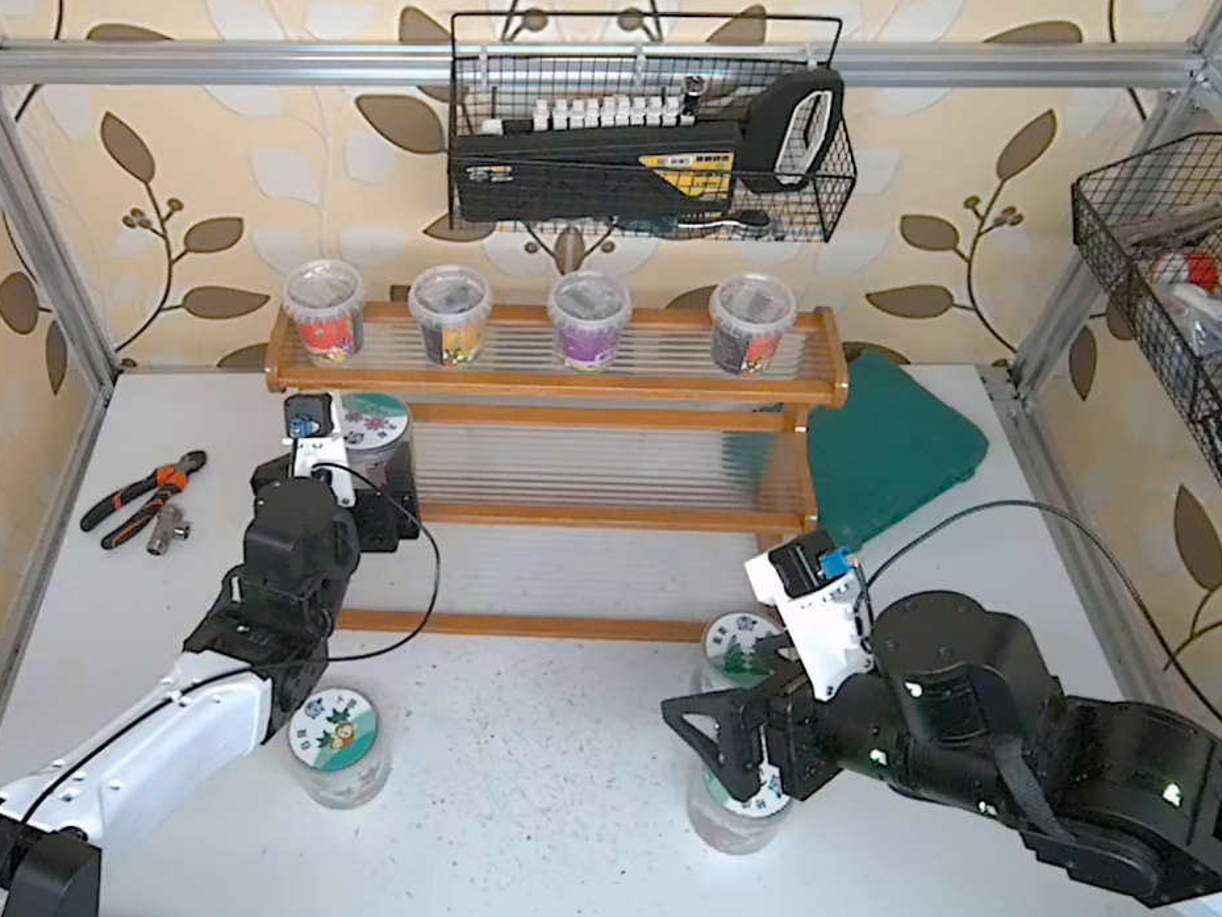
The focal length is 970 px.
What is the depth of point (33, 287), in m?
1.12
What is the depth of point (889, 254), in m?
1.12
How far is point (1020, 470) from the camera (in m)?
1.13
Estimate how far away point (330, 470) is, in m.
0.73
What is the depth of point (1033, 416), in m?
1.25
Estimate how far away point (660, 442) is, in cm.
117.8
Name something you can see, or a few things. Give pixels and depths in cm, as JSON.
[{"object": "black yellow tool in basket", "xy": [680, 159], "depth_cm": 82.6}, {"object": "orange black pliers", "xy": [154, 499], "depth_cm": 109.8}, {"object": "green plastic tool case", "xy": [879, 459], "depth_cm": 76.8}]
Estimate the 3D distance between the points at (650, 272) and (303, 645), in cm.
67.1
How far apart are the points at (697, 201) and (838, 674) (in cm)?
47.4
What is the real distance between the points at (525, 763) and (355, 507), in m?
0.32
